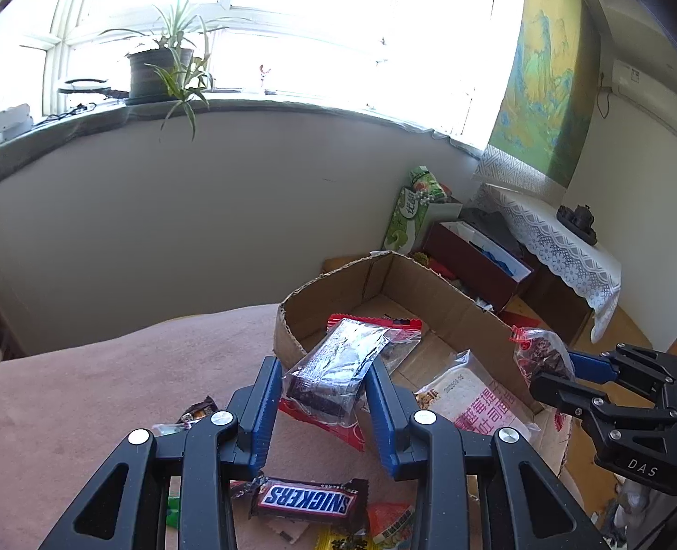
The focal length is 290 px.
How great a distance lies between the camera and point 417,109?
5.149ft

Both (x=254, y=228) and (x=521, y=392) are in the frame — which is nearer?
(x=521, y=392)

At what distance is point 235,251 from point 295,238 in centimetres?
16.4

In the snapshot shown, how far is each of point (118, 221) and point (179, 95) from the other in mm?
304

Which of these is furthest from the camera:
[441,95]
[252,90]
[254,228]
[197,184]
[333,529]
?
[441,95]

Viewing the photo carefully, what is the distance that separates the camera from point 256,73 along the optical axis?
39.46 inches

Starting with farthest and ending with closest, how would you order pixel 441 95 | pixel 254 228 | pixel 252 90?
pixel 441 95
pixel 252 90
pixel 254 228

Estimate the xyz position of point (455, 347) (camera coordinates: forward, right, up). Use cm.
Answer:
(29.2, 13.1, -7.9)

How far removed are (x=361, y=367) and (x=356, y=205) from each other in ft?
2.350

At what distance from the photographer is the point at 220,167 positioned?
0.525 m

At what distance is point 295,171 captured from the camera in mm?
627

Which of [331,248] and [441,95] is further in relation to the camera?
[441,95]

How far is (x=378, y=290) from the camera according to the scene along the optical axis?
33.8cm

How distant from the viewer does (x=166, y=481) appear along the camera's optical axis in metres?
0.056

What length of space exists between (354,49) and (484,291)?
4.383 feet

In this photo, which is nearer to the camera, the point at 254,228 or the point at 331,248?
the point at 254,228

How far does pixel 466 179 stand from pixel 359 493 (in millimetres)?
1071

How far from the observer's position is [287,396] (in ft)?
0.361

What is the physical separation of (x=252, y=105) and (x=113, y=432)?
0.575 metres

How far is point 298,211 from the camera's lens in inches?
27.54

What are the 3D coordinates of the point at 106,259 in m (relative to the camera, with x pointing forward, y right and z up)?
(0.470, -0.507, 0.043)

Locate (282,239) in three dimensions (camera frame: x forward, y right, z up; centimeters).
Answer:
(72.3, -14.5, 9.2)

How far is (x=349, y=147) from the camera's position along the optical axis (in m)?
0.661
